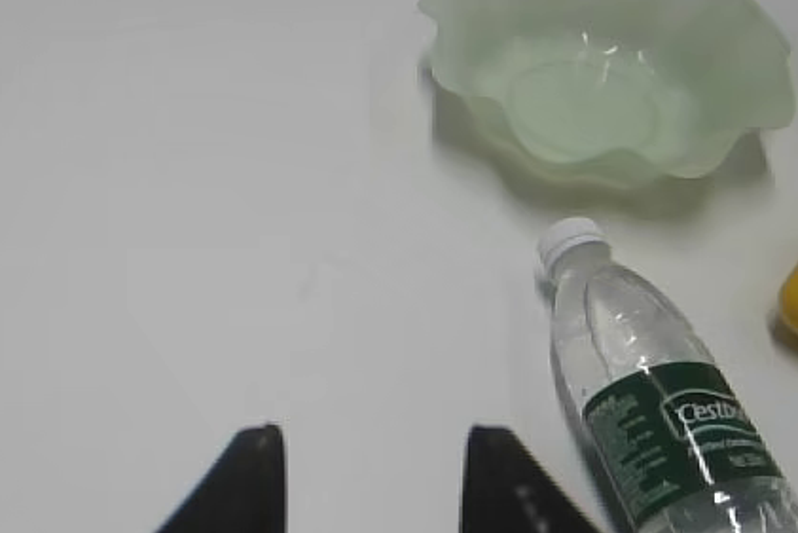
Which of the white cap at pixel <567, 232> or the bottle at pixel <711, 505> has the larger y coordinate if y increases upward in the image?

the white cap

If the image is read out row by row starting from the top, is the bottle at pixel <711, 505> reached before the white cap at pixel <567, 232>?

no

Suppose someone pokes the bottle at pixel <711, 505> so it slides left in the picture; does it go toward the centre or away from the centre of the frame?

toward the centre

Sweeping across the image from its right edge, which of the white cap at pixel <567, 232> or the bottle at pixel <711, 505> would the gripper draw level with first?

the bottle

